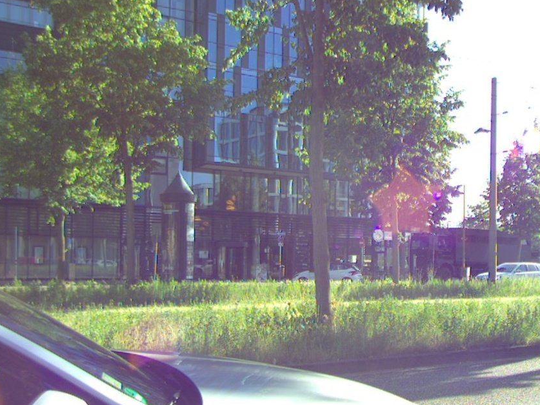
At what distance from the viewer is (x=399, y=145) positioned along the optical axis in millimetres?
23839

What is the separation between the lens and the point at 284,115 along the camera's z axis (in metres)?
8.66

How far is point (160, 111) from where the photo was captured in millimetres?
19574

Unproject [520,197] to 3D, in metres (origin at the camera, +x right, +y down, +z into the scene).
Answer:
(16.51, -0.39, 41.07)

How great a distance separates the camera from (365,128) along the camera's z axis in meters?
21.9

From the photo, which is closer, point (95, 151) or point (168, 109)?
point (168, 109)

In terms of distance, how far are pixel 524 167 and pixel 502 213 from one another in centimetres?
425

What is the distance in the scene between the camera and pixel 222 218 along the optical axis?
5643 centimetres

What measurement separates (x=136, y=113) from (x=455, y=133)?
11.8 metres

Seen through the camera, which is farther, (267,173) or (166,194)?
(267,173)

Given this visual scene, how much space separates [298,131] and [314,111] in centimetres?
37

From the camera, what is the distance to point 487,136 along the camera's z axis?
26590 millimetres

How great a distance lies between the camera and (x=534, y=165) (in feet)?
141

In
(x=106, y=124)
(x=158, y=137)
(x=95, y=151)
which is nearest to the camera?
(x=106, y=124)

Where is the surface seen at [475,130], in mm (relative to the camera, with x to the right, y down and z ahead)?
(8913, -3004, 27394)

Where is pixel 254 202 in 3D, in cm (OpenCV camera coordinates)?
(-113, 5, 4956)

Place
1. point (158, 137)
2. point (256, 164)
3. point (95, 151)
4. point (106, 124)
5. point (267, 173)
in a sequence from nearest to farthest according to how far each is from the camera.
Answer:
point (106, 124) → point (158, 137) → point (95, 151) → point (256, 164) → point (267, 173)

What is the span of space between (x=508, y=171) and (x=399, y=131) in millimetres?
22984

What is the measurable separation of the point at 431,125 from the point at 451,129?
756 millimetres

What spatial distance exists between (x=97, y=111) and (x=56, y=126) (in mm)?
1155

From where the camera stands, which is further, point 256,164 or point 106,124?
point 256,164

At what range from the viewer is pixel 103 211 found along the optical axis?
146 ft

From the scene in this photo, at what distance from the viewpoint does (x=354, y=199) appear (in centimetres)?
3899
